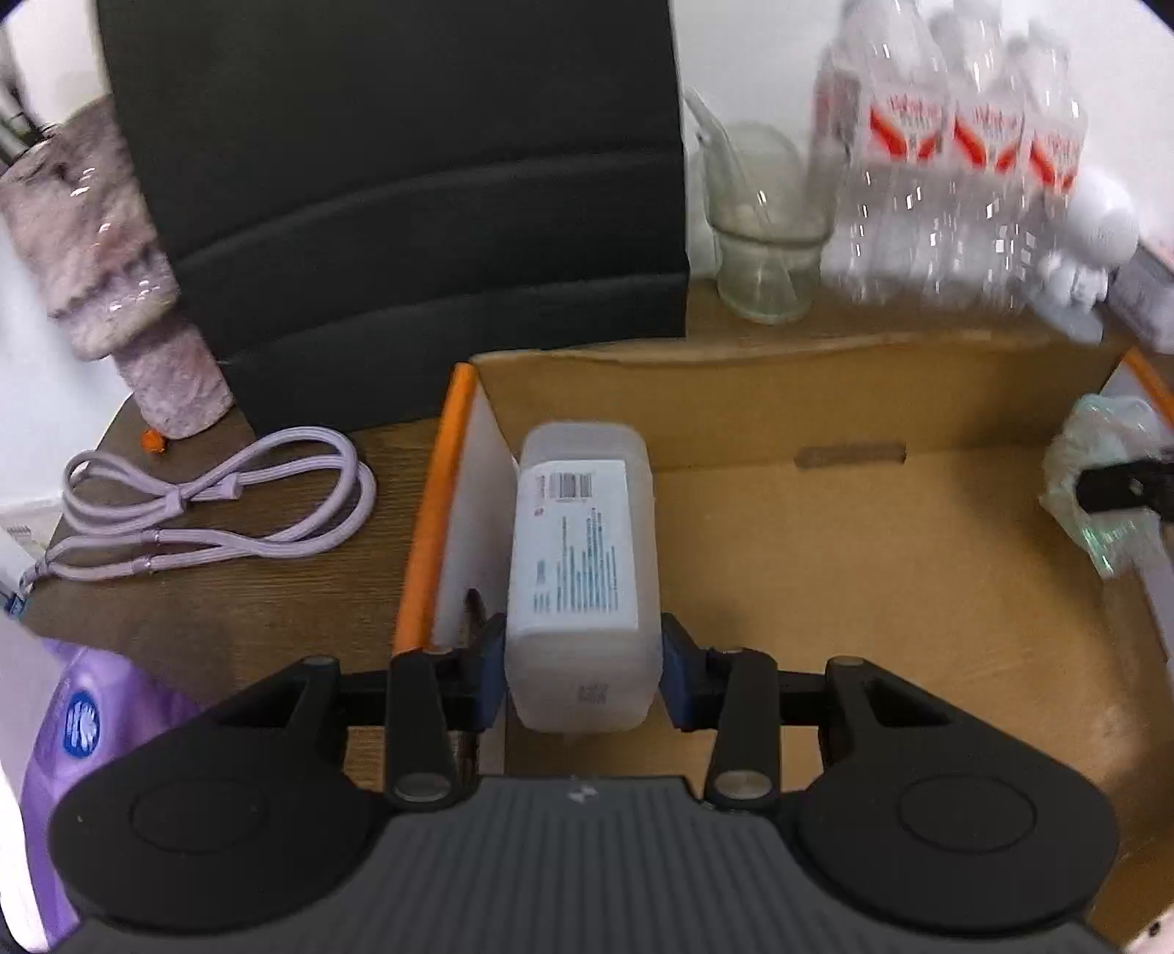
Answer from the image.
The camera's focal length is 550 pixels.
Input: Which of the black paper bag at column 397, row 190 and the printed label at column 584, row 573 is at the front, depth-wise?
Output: printed label
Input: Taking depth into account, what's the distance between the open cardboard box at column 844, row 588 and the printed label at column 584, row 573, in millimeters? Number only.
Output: 120
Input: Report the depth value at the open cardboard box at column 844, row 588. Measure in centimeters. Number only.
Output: 19.5
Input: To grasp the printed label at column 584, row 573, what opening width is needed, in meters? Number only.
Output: 0.030
